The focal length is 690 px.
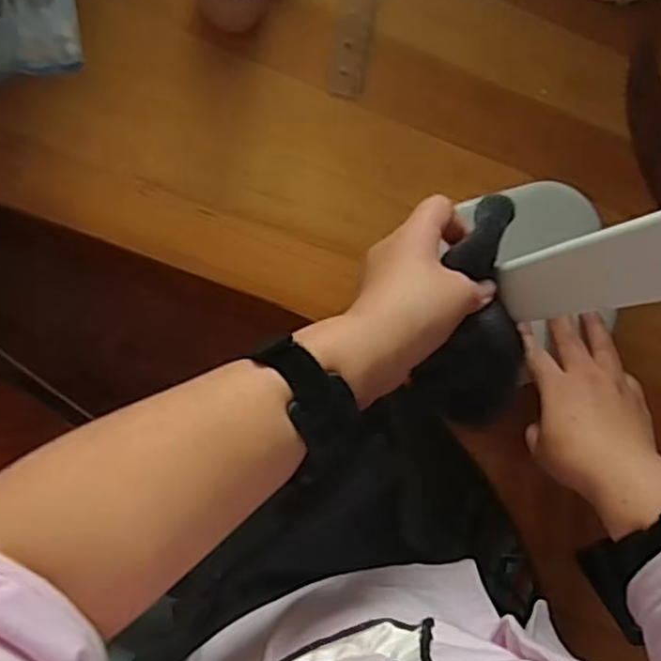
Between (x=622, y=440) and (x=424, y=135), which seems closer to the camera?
(x=622, y=440)

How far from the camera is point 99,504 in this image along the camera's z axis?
26.3cm

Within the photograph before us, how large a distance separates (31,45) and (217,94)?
0.13 m

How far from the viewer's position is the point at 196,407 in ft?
1.00

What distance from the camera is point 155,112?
0.56 m

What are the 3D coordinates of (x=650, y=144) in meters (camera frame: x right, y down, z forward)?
(0.260, -0.145, 0.586)

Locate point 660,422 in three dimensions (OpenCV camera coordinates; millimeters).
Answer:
(289, 84, 592)

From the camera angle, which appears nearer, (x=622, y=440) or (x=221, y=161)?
(x=622, y=440)

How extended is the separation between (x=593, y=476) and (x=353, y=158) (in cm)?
31.0

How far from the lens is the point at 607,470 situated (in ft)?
1.39

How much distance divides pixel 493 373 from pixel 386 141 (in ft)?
0.74

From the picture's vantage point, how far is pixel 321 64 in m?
0.57

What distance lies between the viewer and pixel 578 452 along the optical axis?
1.456 feet

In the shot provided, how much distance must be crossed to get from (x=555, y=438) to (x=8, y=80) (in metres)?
0.46

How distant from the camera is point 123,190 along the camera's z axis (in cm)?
55.8

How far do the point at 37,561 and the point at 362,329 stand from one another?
7.44 inches

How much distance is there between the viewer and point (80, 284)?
847mm

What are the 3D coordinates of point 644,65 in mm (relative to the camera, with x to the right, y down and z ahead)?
(248, -202, 580)

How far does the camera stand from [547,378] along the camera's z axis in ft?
1.61

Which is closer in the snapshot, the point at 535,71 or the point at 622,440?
the point at 622,440

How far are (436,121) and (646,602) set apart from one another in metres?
0.39
